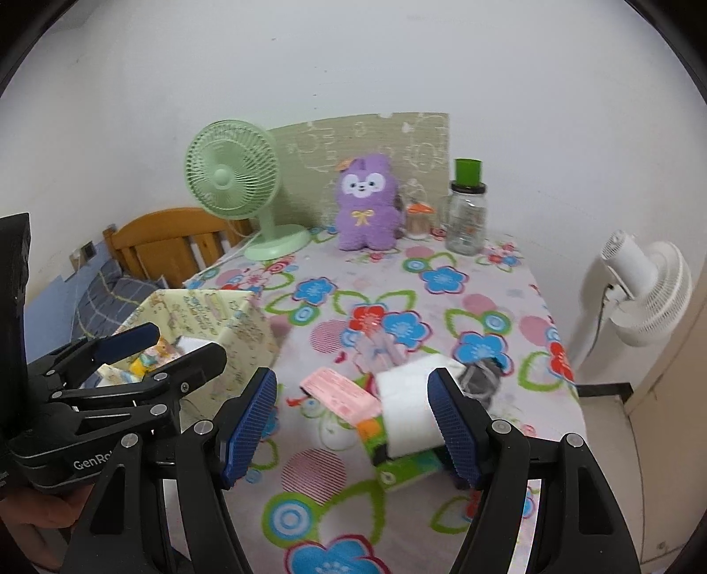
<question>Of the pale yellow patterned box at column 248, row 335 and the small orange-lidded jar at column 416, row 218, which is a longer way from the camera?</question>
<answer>The small orange-lidded jar.</answer>
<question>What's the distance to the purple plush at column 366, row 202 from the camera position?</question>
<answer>Approx. 0.521m.</answer>
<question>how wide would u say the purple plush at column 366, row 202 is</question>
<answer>Approx. 0.122m.</answer>
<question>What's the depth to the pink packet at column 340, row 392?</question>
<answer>Approx. 0.279m.</answer>
